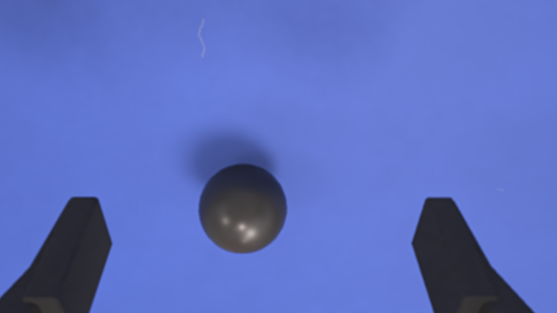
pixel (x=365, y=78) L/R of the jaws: Right
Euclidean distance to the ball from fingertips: 4 cm
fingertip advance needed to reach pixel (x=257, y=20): 7 cm
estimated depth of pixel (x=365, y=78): 18 cm
